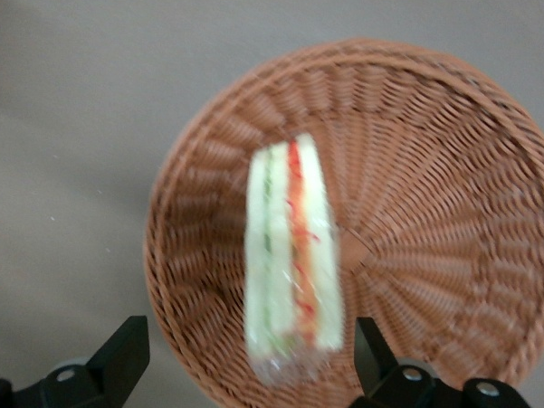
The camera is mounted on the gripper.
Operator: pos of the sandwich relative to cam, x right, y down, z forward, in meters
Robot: [0.005, 0.023, 0.195]
